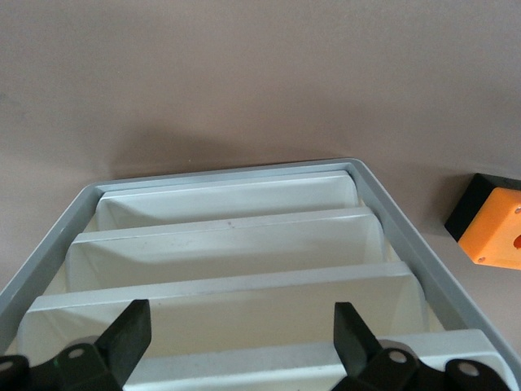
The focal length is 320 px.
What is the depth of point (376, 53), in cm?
27.8
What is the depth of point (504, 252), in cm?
32.9
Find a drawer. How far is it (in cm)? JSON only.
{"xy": [229, 314], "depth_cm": 21.0}
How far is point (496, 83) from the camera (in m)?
0.295
